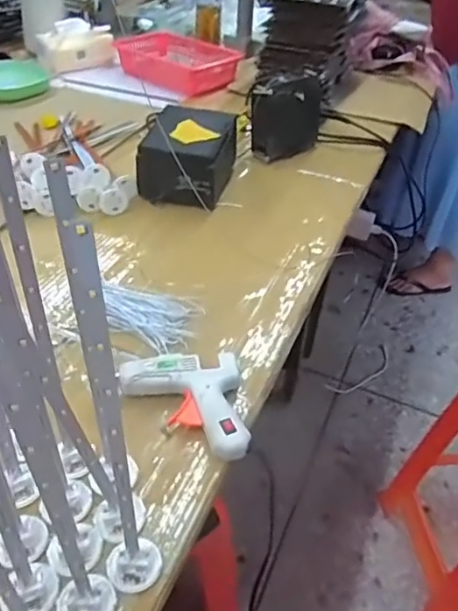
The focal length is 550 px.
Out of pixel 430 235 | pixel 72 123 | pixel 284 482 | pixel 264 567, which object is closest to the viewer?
pixel 72 123

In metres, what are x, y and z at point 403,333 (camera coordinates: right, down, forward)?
(0.573, 0.094, 1.813)

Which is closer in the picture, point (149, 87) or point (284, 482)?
point (149, 87)

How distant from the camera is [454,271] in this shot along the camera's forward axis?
2072 mm

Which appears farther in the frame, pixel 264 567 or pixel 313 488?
pixel 313 488

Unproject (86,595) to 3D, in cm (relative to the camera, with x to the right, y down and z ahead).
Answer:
(-9.5, 19.3, 36.9)

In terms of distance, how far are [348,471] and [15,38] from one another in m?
1.352

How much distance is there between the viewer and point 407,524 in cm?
119.8

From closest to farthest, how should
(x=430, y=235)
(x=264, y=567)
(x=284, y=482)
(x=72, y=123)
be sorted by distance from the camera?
(x=72, y=123) → (x=264, y=567) → (x=284, y=482) → (x=430, y=235)

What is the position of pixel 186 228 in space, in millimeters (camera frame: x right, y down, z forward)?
(-60, -109, 791)

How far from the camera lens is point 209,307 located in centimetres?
71.4

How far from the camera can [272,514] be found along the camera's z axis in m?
1.312

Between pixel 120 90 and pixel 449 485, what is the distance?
1196 mm

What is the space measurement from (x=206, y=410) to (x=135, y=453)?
72 millimetres

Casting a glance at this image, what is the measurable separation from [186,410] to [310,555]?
36.00 inches

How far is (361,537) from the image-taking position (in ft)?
4.158

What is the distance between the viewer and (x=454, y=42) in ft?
5.172

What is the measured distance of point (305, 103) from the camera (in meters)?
0.941

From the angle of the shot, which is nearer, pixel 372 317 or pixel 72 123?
pixel 72 123

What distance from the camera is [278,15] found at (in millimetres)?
1082

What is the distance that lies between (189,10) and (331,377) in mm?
1090

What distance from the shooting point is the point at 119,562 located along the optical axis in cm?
39.7

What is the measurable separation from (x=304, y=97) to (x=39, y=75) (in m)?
0.564
